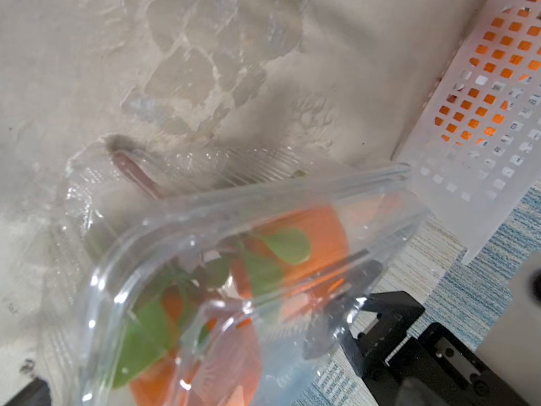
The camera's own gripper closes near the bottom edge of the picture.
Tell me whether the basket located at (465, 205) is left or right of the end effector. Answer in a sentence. To line up with the basket located at (465, 205), the gripper must shift right.
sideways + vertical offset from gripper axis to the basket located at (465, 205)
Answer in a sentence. The sideways and vertical offset from the gripper's axis to the basket located at (465, 205) is 0.206 m right and 0.057 m down.
